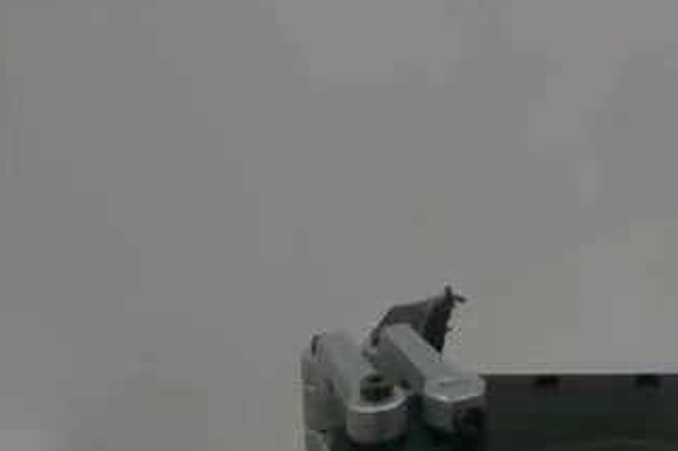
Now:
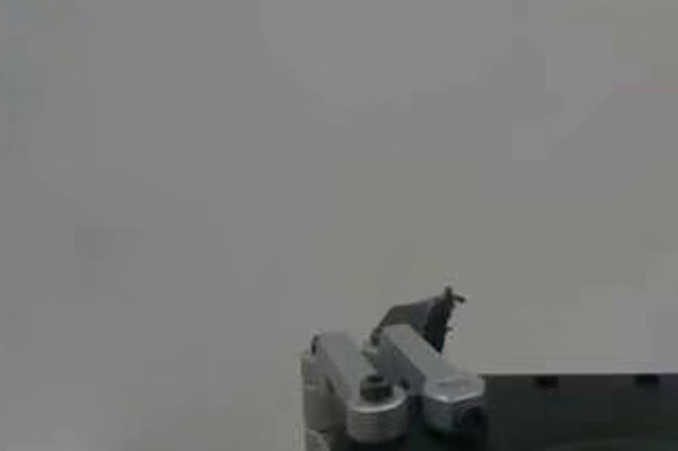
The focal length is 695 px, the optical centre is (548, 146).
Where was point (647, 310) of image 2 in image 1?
[605, 304]
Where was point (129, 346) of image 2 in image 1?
[79, 334]
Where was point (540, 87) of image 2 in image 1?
[500, 79]
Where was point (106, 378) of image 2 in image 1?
[55, 366]
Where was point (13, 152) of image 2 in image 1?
out of view
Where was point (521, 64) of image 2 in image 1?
[481, 55]
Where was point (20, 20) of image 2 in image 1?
out of view
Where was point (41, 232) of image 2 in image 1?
out of view
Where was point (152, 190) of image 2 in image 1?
[105, 177]
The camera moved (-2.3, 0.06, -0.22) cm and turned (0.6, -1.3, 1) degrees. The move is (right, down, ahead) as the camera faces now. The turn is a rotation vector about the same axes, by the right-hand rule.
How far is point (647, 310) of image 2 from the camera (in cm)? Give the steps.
Match in image 1: (605, 304)
Lens distortion: small
With the camera's turn undone = (605, 304) rotated by (-0.6, 1.3, -1) degrees = (624, 311)
Shift in x = 624 − 647 = -23 px
Pixels from centre = 624 − 548 = 76 px
Depth = (focal length × move right − pixels from centre × move ahead) / shift = (695 × (-2.3) − 76 × (-0.22)) / (-23) = (-1598.5 − (-16.72)) / (-23) = -1581.78 / (-23) = 68.8 cm
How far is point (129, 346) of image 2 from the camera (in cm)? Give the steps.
Match in image 1: (79, 334)
Lens distortion: small
With the camera's turn undone = (79, 334) rotated by (-0.6, 1.3, -1) degrees = (104, 347)
Shift in x = 104 − 129 = -25 px
Pixels from centre = 104 − 548 = -444 px
Depth = (focal length × move right − pixels from centre × move ahead) / shift = (695 × (-2.3) − (-444) × (-0.22)) / (-25) = (-1598.5 − 97.68) / (-25) = -1696.18 / (-25) = 67.8 cm
